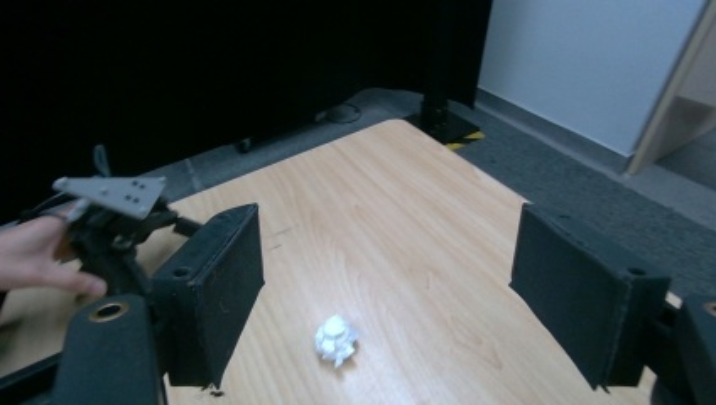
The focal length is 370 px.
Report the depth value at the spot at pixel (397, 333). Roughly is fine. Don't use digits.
Thirty-five centimetres.
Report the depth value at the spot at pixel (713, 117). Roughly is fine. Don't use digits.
One hundred fifty centimetres.
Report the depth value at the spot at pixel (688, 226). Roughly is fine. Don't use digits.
One hundred twenty centimetres.
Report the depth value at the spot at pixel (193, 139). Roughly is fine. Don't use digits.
One hundred fifty-eight centimetres.
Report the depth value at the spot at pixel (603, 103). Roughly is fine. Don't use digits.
One hundred thirty-eight centimetres.
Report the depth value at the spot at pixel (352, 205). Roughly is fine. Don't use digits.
Forty-nine centimetres.
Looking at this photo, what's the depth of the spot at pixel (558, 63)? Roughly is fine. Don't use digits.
One hundred forty-seven centimetres.
